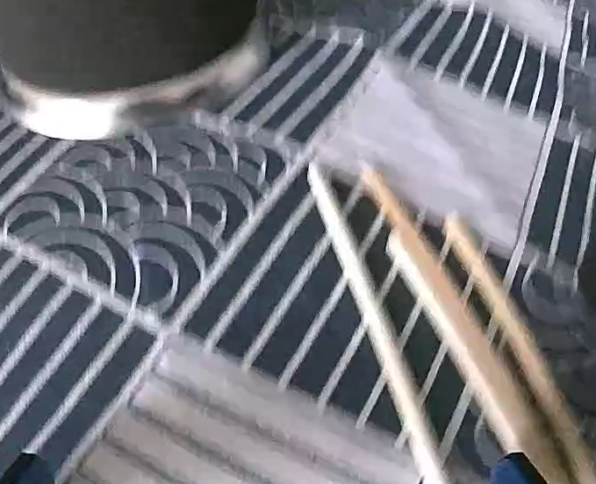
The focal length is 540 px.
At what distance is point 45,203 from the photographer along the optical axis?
0.16 metres

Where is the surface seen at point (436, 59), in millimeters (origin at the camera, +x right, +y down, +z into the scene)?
(61, -82, 225)

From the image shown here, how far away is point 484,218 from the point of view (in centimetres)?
17.1

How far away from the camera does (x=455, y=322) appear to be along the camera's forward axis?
0.467 ft

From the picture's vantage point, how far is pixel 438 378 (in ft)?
0.45

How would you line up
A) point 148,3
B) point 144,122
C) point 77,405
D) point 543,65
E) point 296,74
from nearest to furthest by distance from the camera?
point 77,405
point 148,3
point 144,122
point 296,74
point 543,65

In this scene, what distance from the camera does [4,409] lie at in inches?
4.67

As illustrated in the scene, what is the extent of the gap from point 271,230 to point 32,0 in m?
0.11

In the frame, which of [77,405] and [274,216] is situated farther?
[274,216]

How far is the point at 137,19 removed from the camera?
15.9 cm

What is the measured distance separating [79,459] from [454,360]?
100 millimetres

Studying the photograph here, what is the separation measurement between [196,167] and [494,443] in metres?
0.12

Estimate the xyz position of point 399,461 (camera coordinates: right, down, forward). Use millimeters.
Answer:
(25, 52, 122)

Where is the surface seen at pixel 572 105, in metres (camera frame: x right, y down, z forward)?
(0.125, -0.065, 0.220)

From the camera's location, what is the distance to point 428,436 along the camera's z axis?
0.407 feet

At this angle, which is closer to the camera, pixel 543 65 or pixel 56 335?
pixel 56 335

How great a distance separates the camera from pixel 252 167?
6.86 inches

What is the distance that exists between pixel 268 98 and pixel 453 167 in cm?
7.1

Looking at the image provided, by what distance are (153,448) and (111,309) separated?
4.1 cm

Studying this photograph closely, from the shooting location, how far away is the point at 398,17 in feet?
0.81

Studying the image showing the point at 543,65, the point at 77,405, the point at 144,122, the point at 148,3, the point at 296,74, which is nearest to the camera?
the point at 77,405

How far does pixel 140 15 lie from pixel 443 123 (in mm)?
115

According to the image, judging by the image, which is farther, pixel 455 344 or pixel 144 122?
pixel 144 122
